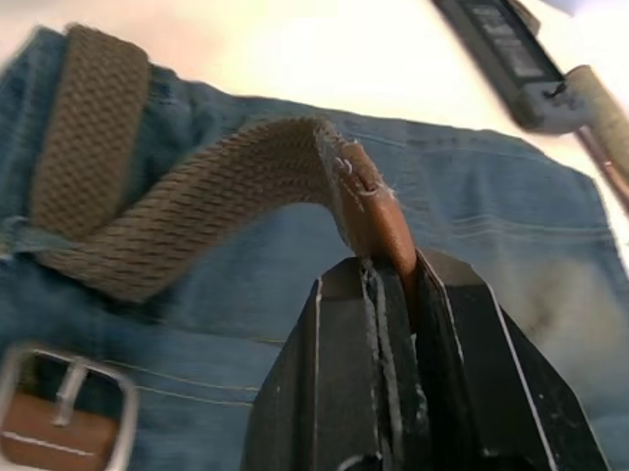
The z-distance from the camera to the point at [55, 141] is 215 mm.
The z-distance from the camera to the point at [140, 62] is 250 mm.
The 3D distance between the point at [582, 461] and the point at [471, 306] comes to 22 mm.
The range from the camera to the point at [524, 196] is 418 mm.
